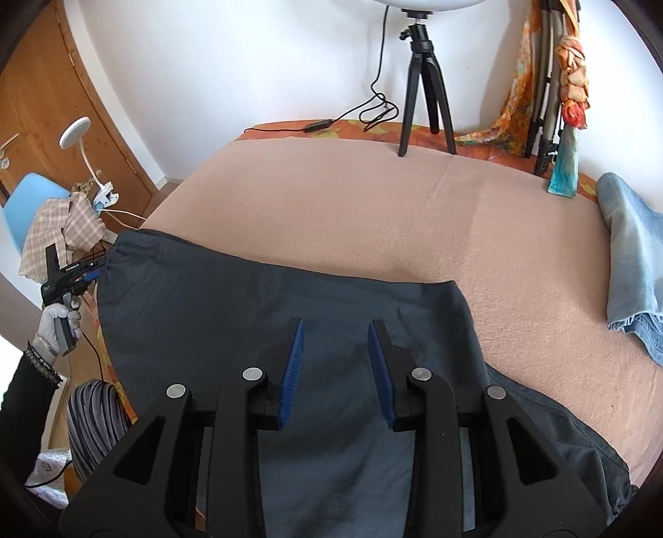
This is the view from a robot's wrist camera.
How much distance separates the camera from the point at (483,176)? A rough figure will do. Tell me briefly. Depth: 297 millimeters.
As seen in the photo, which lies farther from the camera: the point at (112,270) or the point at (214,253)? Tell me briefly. The point at (112,270) sits farther back.
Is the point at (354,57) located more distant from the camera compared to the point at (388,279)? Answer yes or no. Yes
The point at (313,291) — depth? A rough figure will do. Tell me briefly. Somewhere near 237 millimeters.
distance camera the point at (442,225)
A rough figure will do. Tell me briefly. Around 266 millimeters.
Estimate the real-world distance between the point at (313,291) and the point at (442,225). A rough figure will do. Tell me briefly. Somewhere around 158 millimeters.
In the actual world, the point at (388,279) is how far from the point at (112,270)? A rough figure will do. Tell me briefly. Roughly 506 millimeters in a straight line.
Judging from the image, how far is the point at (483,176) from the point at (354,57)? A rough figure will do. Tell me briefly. Looks like 309 millimeters.
